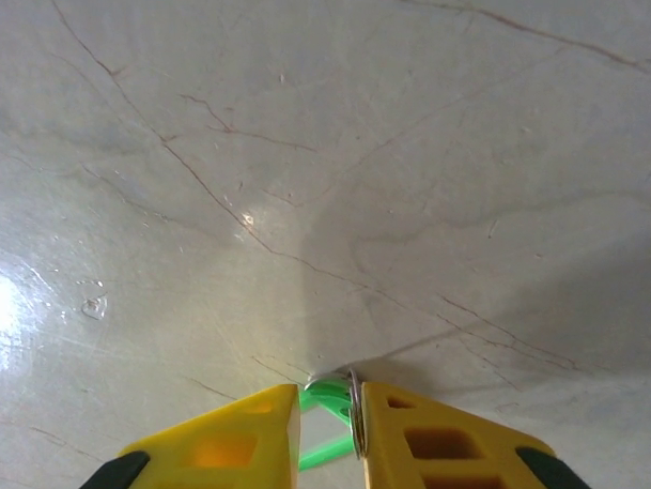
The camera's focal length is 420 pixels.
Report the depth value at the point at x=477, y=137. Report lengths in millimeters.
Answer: 69 millimeters.
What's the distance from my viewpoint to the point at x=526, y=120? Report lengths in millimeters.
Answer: 66 millimeters.
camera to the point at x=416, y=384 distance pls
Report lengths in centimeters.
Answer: 9.6 centimeters.
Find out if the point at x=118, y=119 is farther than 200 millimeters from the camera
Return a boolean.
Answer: False
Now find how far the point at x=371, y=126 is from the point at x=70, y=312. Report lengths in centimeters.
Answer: 9.5 centimeters.
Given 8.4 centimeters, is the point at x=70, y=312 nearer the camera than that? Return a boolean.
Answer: False
